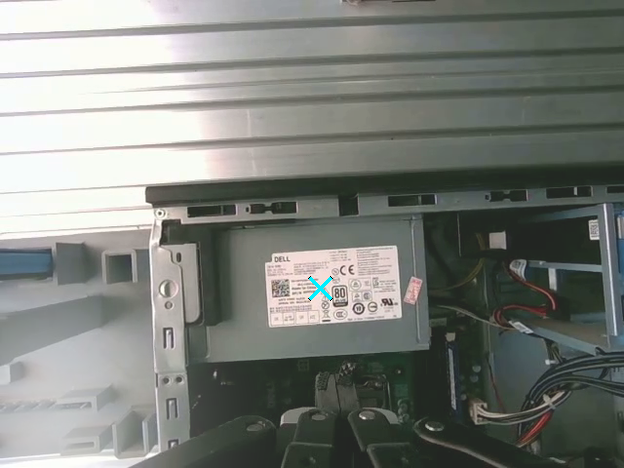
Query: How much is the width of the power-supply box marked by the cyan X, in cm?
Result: 7.7 cm
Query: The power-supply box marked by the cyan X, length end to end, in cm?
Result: 11.8 cm
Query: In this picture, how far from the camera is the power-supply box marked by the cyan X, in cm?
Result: 22.3 cm
